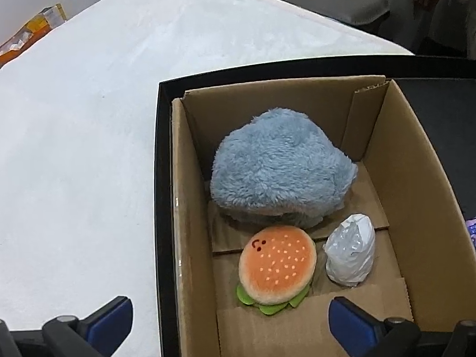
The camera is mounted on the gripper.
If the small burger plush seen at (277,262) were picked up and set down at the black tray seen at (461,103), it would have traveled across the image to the right.
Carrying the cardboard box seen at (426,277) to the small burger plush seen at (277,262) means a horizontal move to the left in the frame.
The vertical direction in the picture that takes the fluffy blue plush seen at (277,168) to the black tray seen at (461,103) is up.
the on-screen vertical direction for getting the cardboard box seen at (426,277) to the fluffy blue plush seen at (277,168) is up
